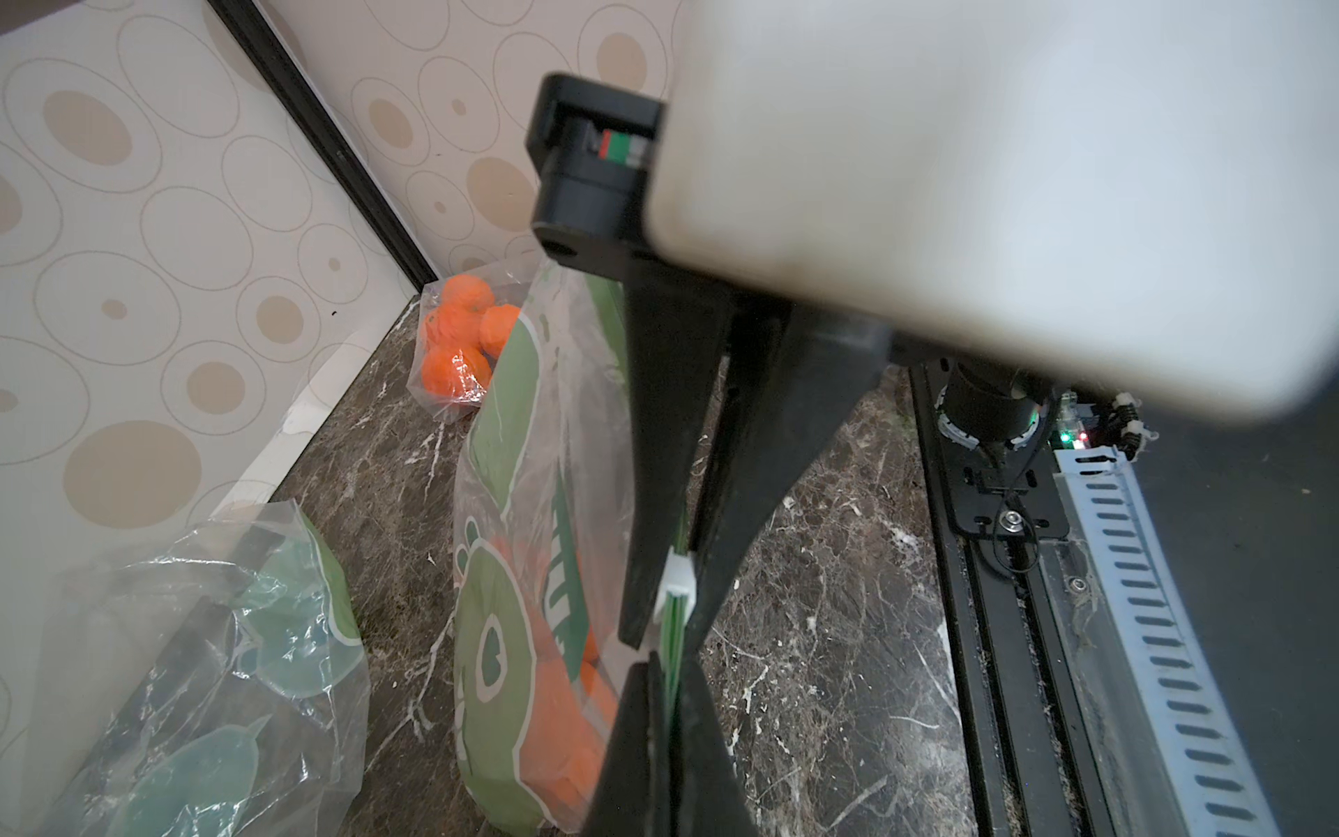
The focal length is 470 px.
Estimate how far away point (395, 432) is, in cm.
57.5
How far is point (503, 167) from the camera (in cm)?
64.7
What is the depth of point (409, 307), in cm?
74.7
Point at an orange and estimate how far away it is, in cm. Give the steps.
Position in the image: (467, 291)
Edges: (444, 286), (493, 298)
Size in pixels = √((493 - 444)² + (298 - 286)²) = 50 px
Real size ≈ 6.3 cm
Distance = focal length · real size / size in pixels = 470 · 6.3 / 50 = 59.2 cm
